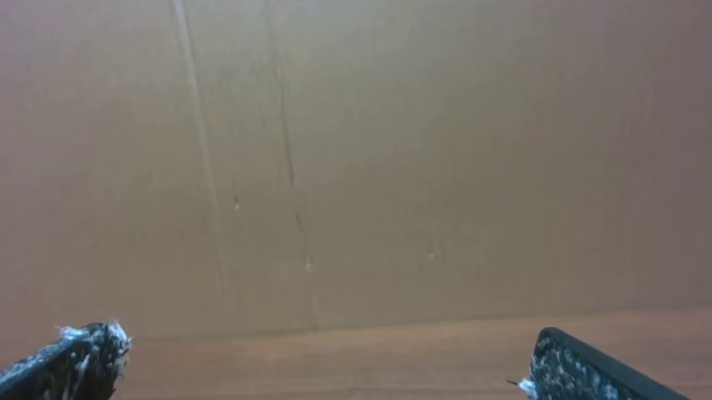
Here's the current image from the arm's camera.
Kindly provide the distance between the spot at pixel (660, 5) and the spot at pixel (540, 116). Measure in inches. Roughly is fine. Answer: They're about 7 inches apart.
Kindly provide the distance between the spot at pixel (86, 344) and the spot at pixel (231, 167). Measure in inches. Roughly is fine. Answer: They're about 23 inches apart.
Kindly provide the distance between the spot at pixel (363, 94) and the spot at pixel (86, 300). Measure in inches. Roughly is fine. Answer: They're about 24 inches apart.
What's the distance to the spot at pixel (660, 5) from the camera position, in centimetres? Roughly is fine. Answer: 54 centimetres or so.
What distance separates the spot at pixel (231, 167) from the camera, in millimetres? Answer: 649 millimetres from the camera.
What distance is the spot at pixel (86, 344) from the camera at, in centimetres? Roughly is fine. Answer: Around 8 centimetres.
